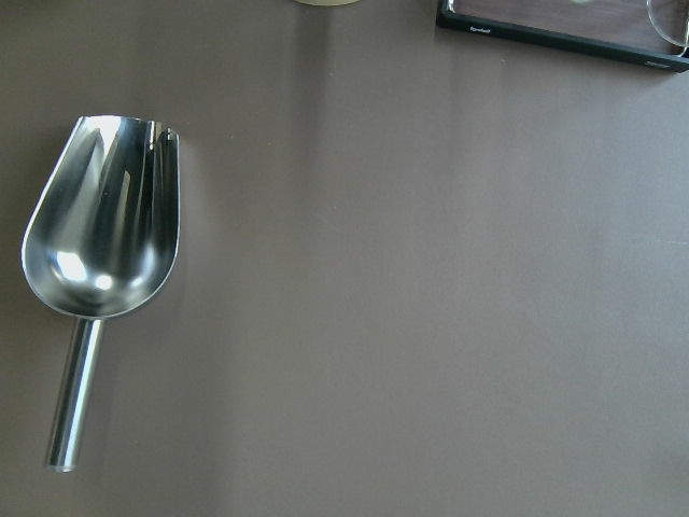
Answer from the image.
Question: Give me the direct distance from the scoop at (103, 252) to the surface at (395, 88).
Answer: ~24.6 centimetres

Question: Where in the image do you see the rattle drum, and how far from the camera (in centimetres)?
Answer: I can't find the rattle drum in this picture.

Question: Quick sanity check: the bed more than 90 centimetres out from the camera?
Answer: I'd need a view that shows the bed, and this one doesn't.

Question: Can you tell how far the surface at (534, 316) is from the camera?
Answer: Approximately 38.9 centimetres.

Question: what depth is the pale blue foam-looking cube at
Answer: I don't see any pale blue foam-looking cube in this image.

